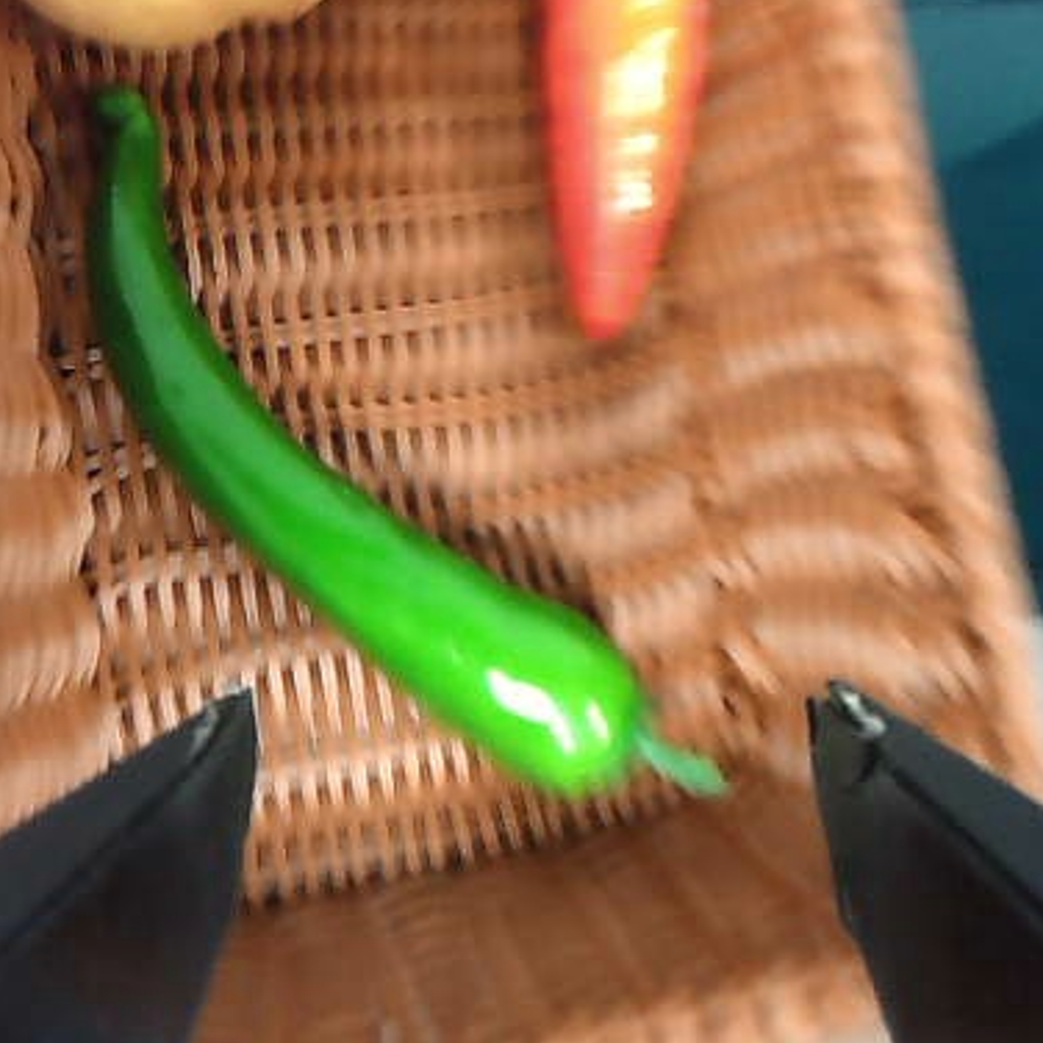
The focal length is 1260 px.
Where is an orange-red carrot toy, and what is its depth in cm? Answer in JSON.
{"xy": [619, 12], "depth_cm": 24.9}
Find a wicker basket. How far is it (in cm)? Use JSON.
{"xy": [855, 475], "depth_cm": 24.8}
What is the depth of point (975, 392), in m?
0.306
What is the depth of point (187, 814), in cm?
10.8
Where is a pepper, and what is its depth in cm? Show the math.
Position in the image: (339, 545)
Edge pixels: (93, 211), (593, 791)
Apparent span = √((593 - 93)² + (791 - 211)²) = 766 px
Real span ≈ 14.4 cm
Depth = focal length · real span / apparent span = 1260 · 14.4 / 766 = 23.7 cm
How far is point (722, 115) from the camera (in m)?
0.266
